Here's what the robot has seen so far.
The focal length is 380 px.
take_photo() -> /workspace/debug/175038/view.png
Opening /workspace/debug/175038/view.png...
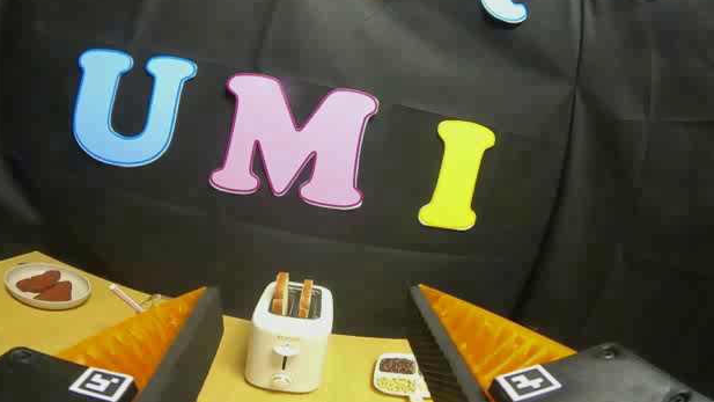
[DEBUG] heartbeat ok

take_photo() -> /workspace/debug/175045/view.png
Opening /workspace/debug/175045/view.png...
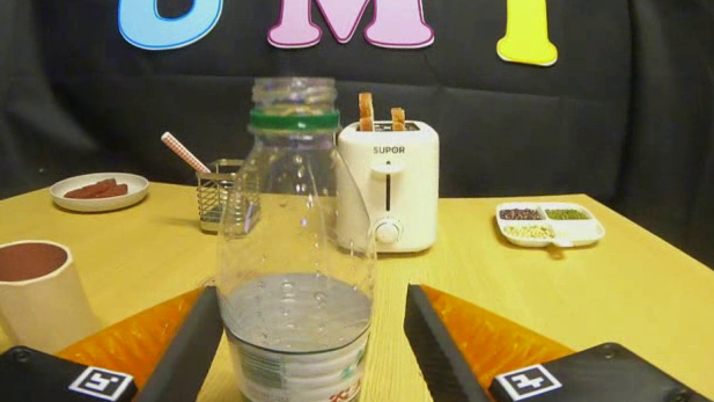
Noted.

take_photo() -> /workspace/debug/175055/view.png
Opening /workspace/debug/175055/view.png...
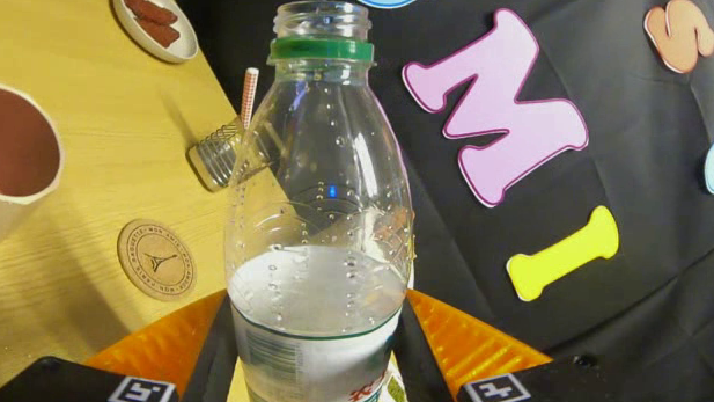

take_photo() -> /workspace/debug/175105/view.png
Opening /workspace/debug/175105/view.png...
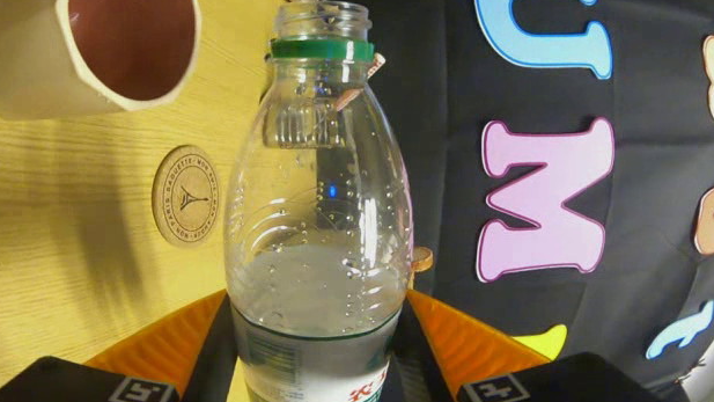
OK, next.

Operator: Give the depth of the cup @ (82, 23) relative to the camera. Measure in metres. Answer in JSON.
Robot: {"estimate_m": 0.133}
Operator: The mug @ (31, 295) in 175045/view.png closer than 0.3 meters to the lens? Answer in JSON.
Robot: {"estimate": true}
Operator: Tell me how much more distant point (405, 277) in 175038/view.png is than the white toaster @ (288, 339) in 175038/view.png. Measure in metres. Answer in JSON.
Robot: {"estimate_m": 0.374}
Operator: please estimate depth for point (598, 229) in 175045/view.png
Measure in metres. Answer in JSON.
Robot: {"estimate_m": 0.448}
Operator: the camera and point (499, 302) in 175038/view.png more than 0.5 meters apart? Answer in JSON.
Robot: {"estimate": true}
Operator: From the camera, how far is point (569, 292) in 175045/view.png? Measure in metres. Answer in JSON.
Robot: {"estimate_m": 0.330}
